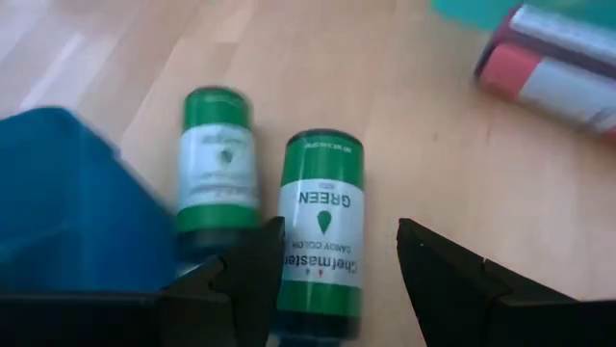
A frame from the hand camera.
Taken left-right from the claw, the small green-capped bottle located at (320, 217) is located 7 millimeters to the left.
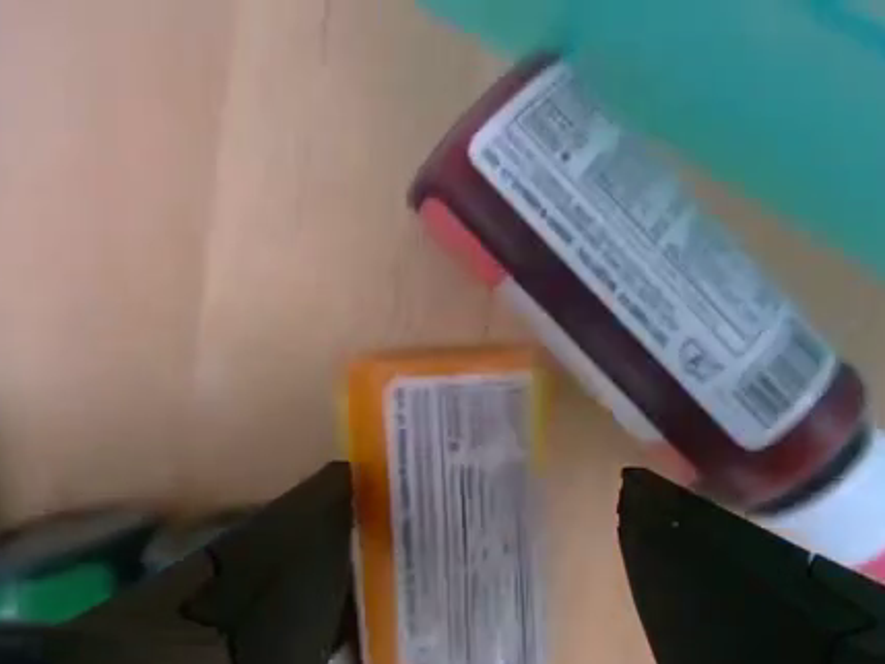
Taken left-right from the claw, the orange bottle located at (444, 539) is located 6 millimeters to the left.
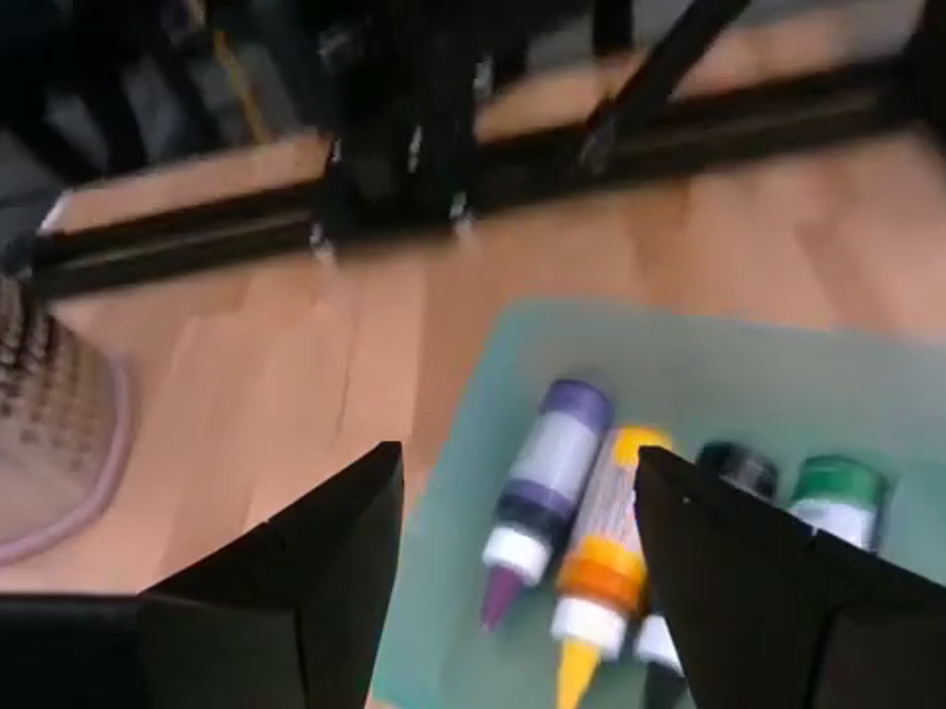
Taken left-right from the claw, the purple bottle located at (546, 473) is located 29 millimeters to the right.
